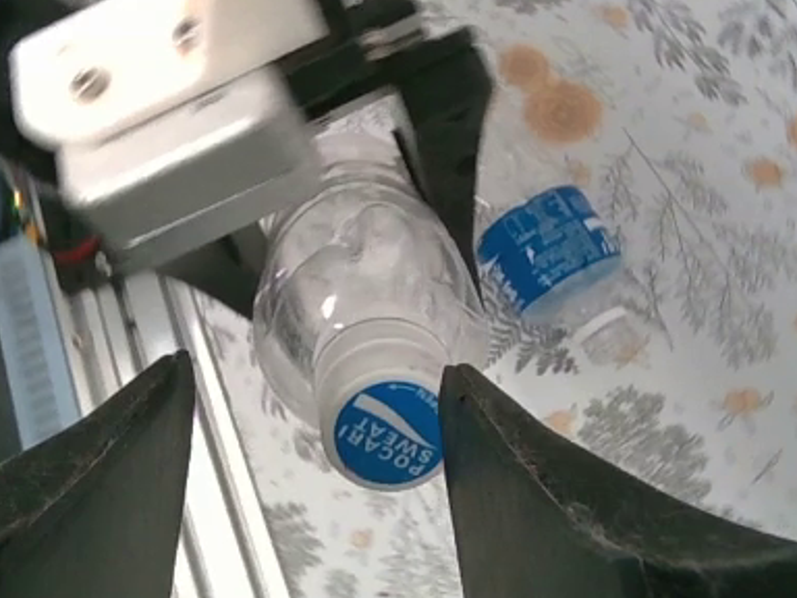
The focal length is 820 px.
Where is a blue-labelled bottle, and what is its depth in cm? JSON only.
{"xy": [546, 246], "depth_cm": 41.2}
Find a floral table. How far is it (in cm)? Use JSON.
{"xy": [737, 28], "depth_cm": 50.1}
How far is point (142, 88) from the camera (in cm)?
13.8
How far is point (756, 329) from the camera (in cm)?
43.6
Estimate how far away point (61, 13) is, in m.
0.448
